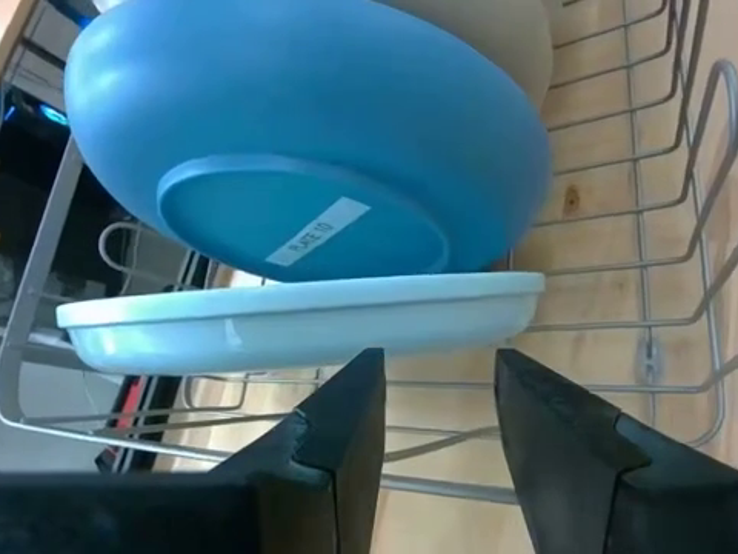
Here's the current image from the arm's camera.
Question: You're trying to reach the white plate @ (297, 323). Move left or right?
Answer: Left

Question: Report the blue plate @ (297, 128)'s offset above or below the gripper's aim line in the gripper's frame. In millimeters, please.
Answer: Up 48 millimeters

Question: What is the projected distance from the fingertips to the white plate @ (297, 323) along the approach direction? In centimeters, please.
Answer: 2.0 centimeters

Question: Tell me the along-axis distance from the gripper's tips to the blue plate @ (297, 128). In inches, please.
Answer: 2.2 inches

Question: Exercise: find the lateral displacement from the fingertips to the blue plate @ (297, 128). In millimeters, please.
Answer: Left 39 millimeters

